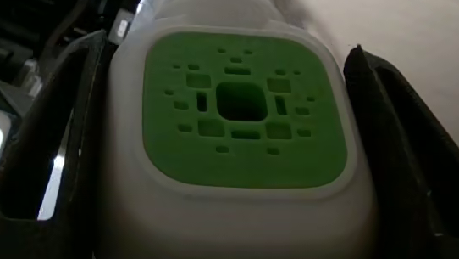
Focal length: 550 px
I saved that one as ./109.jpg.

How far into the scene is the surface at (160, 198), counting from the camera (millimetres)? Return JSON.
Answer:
{"value_mm": 81}
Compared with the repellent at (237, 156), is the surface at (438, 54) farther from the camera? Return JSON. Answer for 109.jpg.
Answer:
{"value": true}
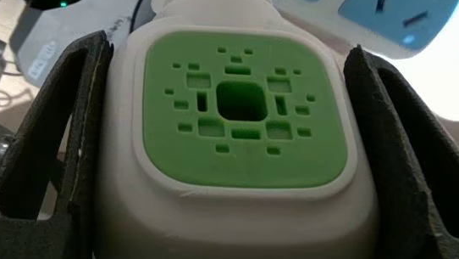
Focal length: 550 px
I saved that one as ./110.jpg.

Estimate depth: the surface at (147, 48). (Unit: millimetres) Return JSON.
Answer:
{"value_mm": 105}
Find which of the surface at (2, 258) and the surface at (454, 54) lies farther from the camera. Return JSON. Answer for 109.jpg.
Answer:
{"value": "surface at (454, 54)"}
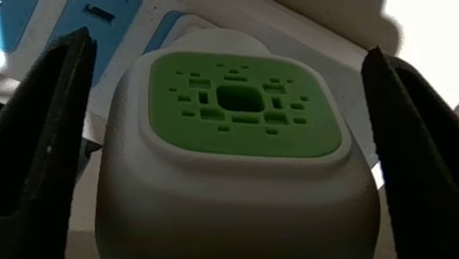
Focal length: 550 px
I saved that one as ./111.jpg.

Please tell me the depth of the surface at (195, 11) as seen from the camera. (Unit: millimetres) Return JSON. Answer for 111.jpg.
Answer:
{"value_mm": 170}
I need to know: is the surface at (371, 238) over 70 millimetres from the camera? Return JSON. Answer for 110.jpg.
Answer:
{"value": true}
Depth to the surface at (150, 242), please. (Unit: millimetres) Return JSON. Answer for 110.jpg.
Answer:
{"value_mm": 89}
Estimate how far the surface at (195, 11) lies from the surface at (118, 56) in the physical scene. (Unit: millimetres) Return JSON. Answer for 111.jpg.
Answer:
{"value_mm": 29}
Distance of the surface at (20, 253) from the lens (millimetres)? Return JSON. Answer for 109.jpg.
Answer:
{"value_mm": 69}
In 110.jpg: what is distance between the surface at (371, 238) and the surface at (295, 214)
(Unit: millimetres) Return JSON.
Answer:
{"value_mm": 15}
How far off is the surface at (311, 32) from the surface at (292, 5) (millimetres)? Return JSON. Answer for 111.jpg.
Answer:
{"value_mm": 13}
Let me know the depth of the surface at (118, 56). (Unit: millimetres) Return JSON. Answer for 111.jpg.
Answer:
{"value_mm": 174}
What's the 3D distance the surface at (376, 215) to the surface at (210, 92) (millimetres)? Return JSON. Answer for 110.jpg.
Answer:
{"value_mm": 36}
